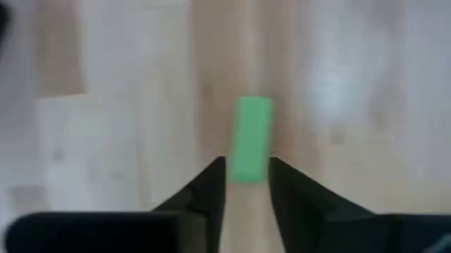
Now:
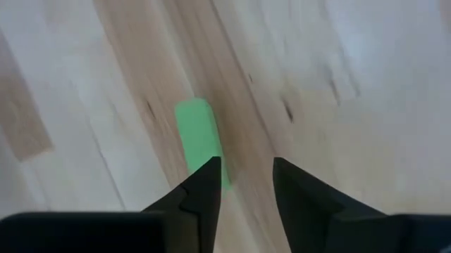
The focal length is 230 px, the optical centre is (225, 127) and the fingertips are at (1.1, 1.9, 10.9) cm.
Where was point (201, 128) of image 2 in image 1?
[257, 124]
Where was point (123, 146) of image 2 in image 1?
[167, 118]
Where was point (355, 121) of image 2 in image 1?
[390, 160]
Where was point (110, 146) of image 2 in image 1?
[152, 117]
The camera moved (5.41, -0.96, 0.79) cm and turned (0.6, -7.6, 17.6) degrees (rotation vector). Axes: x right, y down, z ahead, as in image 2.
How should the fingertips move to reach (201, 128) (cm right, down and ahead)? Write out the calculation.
Match in image 1: (257, 124)
Lens distortion: small
With the camera's turn undone = (257, 124) rotated by (-0.6, 7.6, -17.6) degrees = (286, 112)
Parallax in x = 286 - 201 = 85 px
Pixels from centre = 286 - 225 = 61 px
Depth = (focal length × move right - pixels from centre × move ahead) / parallax = (230 × 5.41 - 61 × 0.79) / 85 = (1244.3 - 48.19) / 85 = 1196.11 / 85 = 14.1 cm
Right of the camera = (x - centre x) × depth / focal length = (201 - 225) × 14.1 / 230 = -1.5 cm
Down from the camera = (y - centre y) × depth / focal length = (128 - 127) × 14.1 / 230 = 0.1 cm
From the fingertips = (right, down, depth) - fingertips = (-1.5, 0.1, 14.1) - (1.1, 1.9, 10.9) = (-2.6, -1.8, 3.2) cm
Would closing now pinch that exact spot? no
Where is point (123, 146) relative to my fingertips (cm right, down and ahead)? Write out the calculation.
Match in image 1: (167, 118)
Lens distortion: small
With the camera's turn undone = (167, 118) rotated by (-0.6, 7.6, -17.6) degrees = (198, 134)
Parallax in x = 198 - 123 = 75 px
Pixels from centre = 198 - 225 = -27 px
Depth = (focal length × move right - pixels from centre × move ahead) / parallax = (230 × 5.41 - (-27) × 0.79) / 75 = (1244.3 - (-21.33)) / 75 = 1265.63 / 75 = 16.9 cm
Right of the camera = (x - centre x) × depth / focal length = (123 - 225) × 16.9 / 230 = -7.5 cm
Down from the camera = (y - centre y) × depth / focal length = (146 - 127) × 16.9 / 230 = 1.4 cm
From the fingertips = (right, down, depth) - fingertips = (-7.5, 1.4, 16.9) - (1.1, 1.9, 10.9) = (-8.6, -0.5, 6.0) cm
Would closing now pinch that exact spot? no
